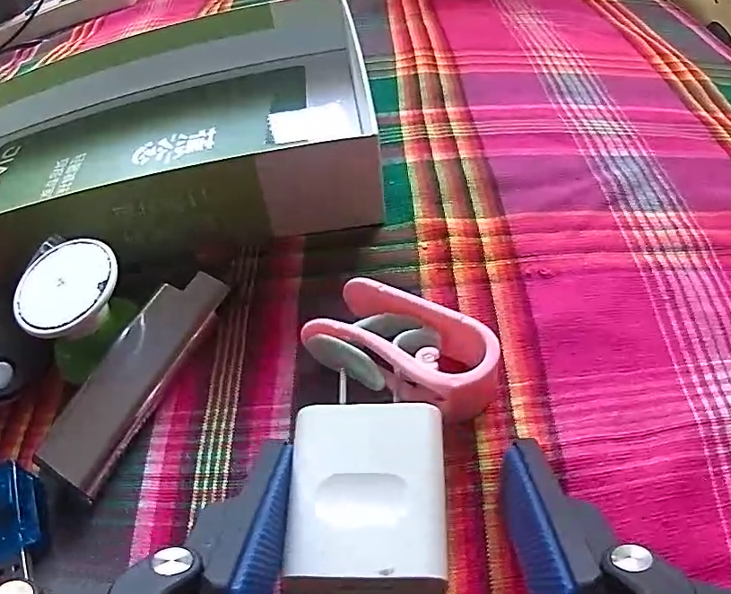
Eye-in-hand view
* **the surface at (x=134, y=410) depth estimate:** 13.8 cm
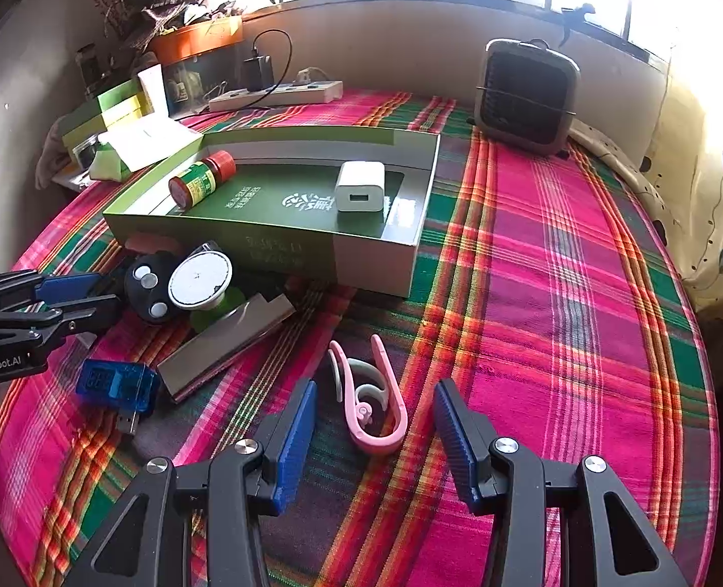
* **the surface at (x=155, y=203) depth estimate:** 23.6 cm
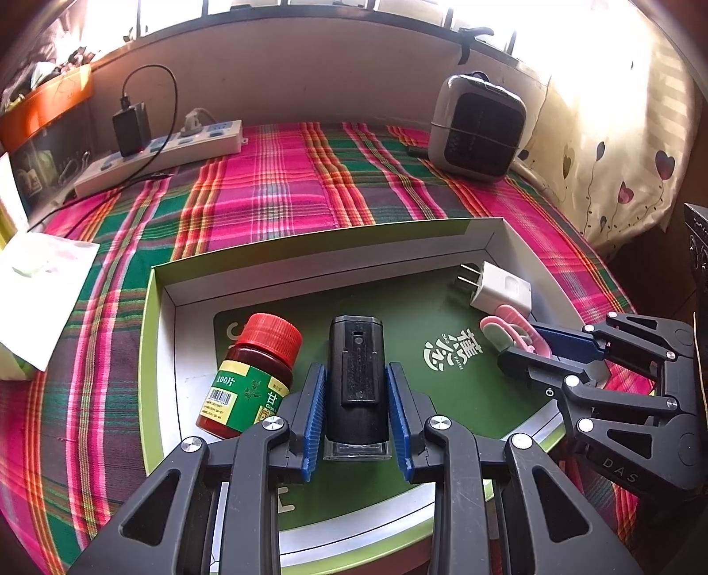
* **the surface at (x=298, y=290) depth estimate:** 16.0 cm
